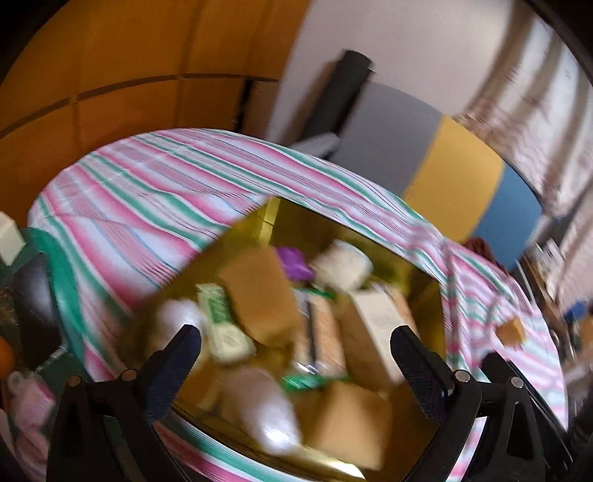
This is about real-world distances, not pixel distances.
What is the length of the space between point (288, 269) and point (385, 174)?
0.85 metres

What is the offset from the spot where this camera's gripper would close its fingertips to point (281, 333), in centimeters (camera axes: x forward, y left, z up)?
(4.9, 1.0, -2.6)

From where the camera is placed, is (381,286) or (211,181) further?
(211,181)

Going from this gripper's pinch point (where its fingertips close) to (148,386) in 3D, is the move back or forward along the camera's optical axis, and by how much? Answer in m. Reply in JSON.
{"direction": "back", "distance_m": 0.073}

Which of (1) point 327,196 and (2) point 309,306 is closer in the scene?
(2) point 309,306

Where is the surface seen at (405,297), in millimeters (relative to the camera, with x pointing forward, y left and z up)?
(305, -164, -57)

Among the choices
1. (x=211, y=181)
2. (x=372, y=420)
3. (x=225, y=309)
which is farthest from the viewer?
(x=211, y=181)

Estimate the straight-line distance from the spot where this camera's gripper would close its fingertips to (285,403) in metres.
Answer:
0.07

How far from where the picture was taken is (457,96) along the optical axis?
0.71 metres

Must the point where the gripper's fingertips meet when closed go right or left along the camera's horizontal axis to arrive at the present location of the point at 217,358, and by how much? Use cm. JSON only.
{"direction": "left", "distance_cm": 5.9}

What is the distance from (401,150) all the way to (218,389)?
3.324ft

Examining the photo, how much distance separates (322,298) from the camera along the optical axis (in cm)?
23.8

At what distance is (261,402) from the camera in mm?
131

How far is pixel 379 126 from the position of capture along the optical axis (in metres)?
0.81

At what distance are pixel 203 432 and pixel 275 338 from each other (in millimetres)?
103

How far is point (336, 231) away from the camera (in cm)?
30.1

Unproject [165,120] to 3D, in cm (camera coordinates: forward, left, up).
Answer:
(57.5, 43.7, 47.2)

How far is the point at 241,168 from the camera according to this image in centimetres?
43.0

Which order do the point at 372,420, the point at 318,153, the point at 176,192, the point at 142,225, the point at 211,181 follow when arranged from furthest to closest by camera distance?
the point at 318,153 > the point at 211,181 > the point at 176,192 > the point at 142,225 > the point at 372,420

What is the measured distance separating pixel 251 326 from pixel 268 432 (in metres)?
0.08

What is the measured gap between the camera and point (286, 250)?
0.26 meters

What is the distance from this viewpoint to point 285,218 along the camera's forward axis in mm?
315

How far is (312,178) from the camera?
1.546ft

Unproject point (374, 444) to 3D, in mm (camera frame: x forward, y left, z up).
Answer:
(121, -60, -139)

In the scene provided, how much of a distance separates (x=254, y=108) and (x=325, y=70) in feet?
1.51

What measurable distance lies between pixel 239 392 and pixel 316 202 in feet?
1.11

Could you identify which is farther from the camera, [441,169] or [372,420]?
[441,169]
